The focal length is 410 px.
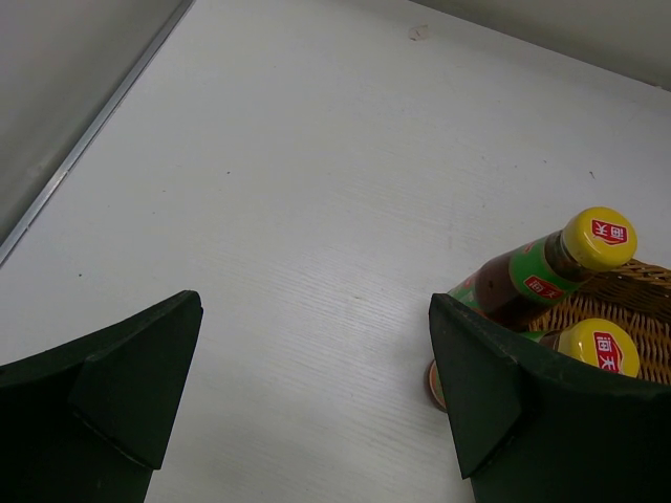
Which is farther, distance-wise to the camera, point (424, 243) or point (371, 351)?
point (424, 243)

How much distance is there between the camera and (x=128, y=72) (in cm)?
49.3

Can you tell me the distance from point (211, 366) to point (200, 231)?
0.13 metres

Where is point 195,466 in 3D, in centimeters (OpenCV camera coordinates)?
(-10.3, 16.5, 31.8)

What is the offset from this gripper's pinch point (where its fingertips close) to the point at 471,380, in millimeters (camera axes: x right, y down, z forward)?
(42, 16, -44)

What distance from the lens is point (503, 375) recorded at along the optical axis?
3.38 inches

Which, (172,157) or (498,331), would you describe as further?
(172,157)

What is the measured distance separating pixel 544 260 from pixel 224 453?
27.2cm

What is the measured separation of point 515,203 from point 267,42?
33.5 centimetres

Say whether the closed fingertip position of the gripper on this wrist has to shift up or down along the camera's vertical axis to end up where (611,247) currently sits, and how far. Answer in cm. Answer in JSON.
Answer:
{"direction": "up", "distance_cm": 2.1}

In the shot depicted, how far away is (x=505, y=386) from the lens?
0.280 ft

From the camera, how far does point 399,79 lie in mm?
477

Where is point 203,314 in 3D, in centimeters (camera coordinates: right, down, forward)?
(-10.8, 5.2, 36.1)

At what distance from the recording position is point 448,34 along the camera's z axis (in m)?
0.51

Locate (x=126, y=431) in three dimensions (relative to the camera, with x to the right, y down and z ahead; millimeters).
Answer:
(-48, 42, 97)

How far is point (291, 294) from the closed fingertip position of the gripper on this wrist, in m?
0.23

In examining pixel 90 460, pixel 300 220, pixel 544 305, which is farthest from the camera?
pixel 300 220

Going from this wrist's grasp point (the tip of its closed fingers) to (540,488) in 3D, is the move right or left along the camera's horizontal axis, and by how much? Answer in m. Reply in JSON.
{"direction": "right", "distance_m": 0.045}

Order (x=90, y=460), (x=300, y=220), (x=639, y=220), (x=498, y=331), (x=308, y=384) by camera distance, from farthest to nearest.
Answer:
(x=639, y=220), (x=300, y=220), (x=308, y=384), (x=498, y=331), (x=90, y=460)

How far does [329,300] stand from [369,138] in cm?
18.5

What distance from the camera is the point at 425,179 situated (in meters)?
0.43

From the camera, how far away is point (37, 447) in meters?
0.07

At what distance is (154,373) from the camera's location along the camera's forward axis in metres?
0.11

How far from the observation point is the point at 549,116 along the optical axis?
477mm

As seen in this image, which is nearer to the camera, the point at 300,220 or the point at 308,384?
the point at 308,384

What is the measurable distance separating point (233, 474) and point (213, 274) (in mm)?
167
